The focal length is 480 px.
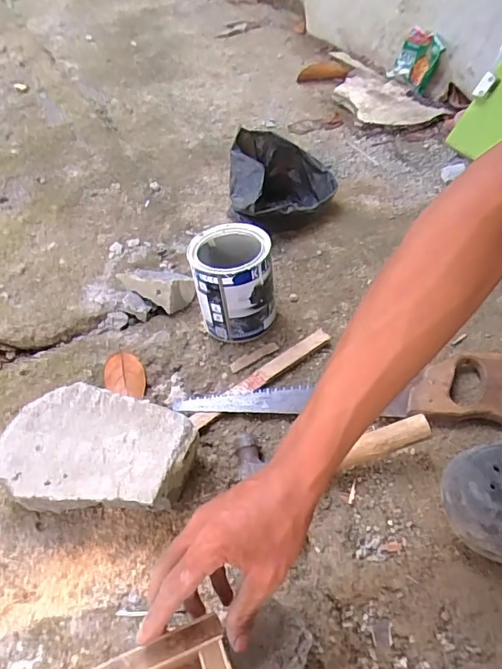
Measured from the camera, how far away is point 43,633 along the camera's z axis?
0.469m

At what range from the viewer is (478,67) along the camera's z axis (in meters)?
1.087

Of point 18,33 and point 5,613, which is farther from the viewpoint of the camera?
point 18,33

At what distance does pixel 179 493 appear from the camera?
54.3 centimetres

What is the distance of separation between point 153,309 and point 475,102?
635 millimetres

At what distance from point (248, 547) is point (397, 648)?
0.770 feet

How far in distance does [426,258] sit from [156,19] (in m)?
1.532

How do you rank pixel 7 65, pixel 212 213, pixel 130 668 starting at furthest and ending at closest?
pixel 7 65 > pixel 212 213 > pixel 130 668

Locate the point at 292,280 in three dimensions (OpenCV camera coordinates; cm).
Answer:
(6.8, -8.8, 78.5)

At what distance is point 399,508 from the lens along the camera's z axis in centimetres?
53.0

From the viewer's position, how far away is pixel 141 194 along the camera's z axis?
96.4 centimetres

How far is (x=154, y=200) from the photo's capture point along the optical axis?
3.125 ft

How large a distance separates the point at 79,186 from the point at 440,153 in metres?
0.754

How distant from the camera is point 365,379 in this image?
13.28 inches

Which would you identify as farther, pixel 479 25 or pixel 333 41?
pixel 333 41

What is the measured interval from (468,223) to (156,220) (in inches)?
27.62

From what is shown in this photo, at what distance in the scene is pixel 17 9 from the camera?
1664 mm

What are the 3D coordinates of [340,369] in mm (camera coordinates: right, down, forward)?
(64, 25, 348)

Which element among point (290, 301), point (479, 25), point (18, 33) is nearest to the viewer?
point (290, 301)

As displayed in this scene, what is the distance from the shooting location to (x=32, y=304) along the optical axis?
2.561 feet

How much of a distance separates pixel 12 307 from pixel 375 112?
0.890 m

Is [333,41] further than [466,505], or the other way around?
[333,41]

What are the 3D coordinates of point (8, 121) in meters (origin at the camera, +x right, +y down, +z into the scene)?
(-0.592, -0.520, 1.179)
